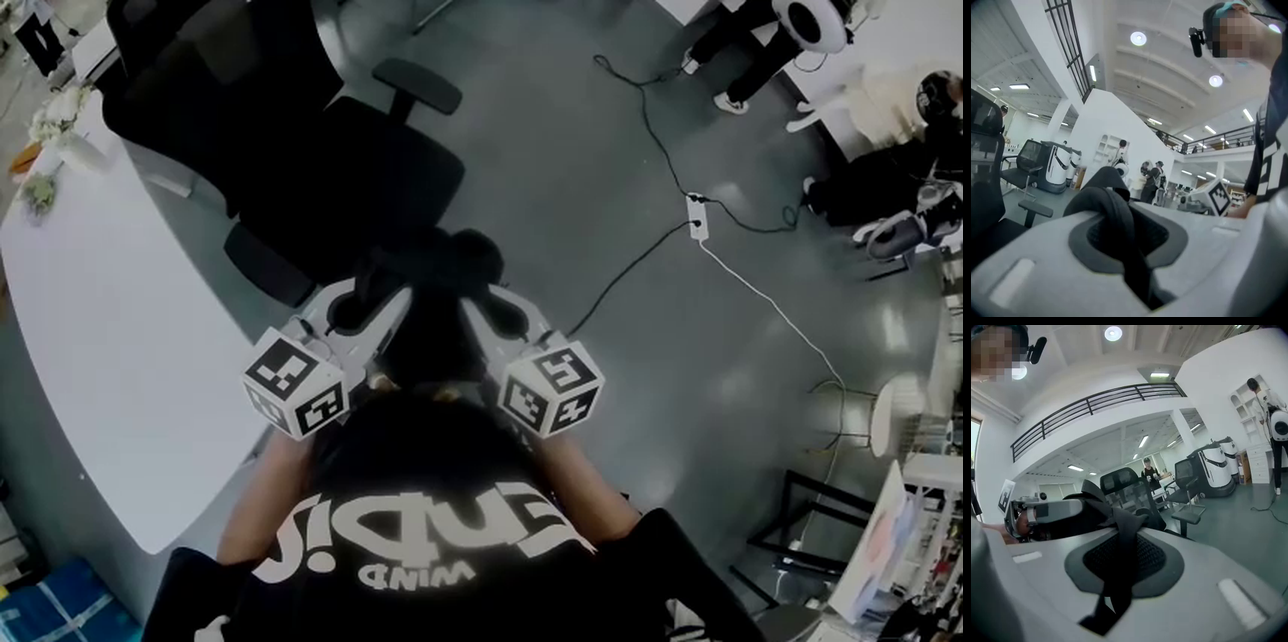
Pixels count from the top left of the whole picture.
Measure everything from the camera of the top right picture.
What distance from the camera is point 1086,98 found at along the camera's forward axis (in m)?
3.004

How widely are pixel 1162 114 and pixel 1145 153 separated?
5.168 m

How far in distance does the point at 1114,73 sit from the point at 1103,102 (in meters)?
3.042

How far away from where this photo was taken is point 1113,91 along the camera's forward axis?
572.9 cm

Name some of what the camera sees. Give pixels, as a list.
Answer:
- thick black strap (1116, 217)

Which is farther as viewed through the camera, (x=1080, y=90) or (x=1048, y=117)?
(x=1048, y=117)

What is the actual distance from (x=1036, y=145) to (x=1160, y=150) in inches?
141.12

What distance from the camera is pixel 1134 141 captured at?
322.6cm

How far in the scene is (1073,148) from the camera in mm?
2726

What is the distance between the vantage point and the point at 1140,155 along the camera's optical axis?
3.241 m

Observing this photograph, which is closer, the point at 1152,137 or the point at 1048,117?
the point at 1152,137

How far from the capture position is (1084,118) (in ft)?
9.454

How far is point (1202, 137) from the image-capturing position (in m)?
6.536

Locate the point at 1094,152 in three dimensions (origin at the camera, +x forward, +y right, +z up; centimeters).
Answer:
(285.5, -111.6, 18.8)

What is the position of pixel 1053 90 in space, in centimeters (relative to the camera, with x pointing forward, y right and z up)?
(199.4, -237.4, 216.0)

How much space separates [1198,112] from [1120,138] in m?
5.612

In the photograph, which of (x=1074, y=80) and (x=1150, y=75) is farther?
(x=1150, y=75)

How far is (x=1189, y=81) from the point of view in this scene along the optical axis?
336.4cm
